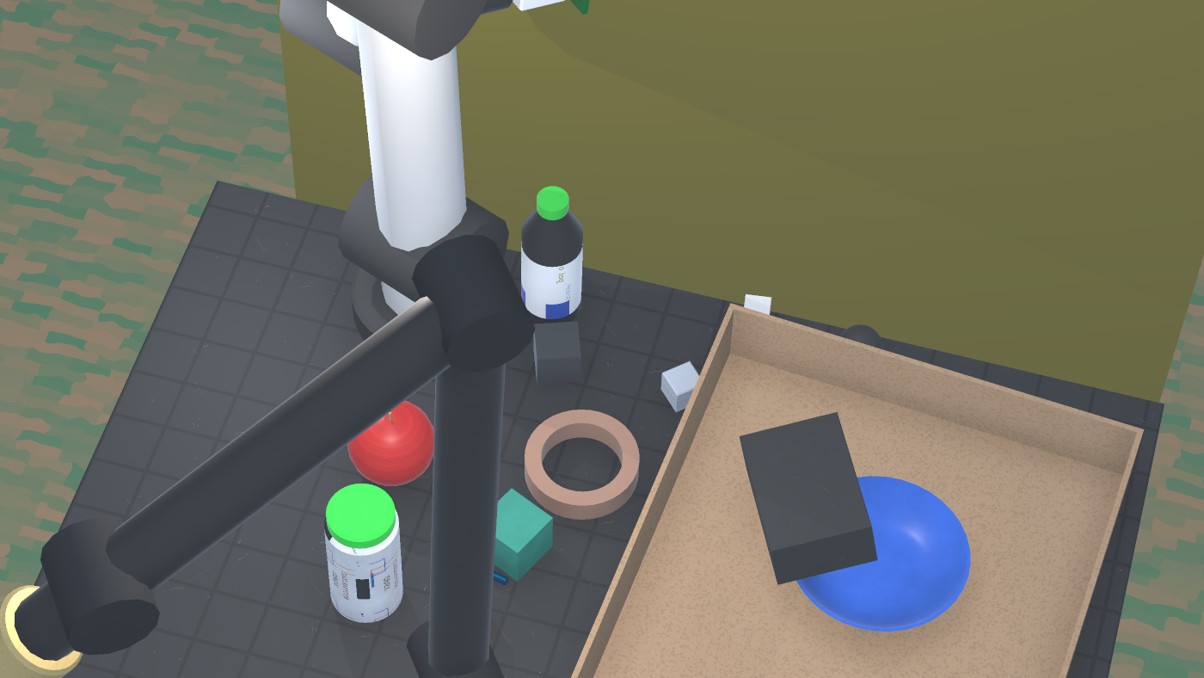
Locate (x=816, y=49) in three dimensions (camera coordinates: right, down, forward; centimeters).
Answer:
(20.9, -28.2, 295.6)

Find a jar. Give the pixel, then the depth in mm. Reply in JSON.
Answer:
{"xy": [363, 553], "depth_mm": 2631}

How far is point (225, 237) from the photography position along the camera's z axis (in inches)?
117.38

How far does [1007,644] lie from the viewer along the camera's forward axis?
2.729m

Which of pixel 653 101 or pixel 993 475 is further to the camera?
pixel 653 101

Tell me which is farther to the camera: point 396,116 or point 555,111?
point 555,111

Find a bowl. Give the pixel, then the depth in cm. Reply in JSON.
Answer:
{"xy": [904, 564], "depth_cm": 277.1}

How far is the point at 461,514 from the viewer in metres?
2.265

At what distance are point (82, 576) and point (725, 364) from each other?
0.968 meters

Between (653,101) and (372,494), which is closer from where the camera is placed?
(372,494)

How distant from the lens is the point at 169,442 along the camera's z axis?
9.315 feet

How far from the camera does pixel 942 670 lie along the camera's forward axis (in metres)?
2.712

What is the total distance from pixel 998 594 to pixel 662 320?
429mm

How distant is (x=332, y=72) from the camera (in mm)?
3191

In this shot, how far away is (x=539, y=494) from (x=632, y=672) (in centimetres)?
19.8

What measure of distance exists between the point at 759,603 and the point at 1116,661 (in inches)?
33.91

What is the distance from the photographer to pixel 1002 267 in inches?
123.76

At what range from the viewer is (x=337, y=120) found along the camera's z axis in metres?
3.254

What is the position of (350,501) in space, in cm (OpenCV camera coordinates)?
(-21.9, 14.1, 263.9)
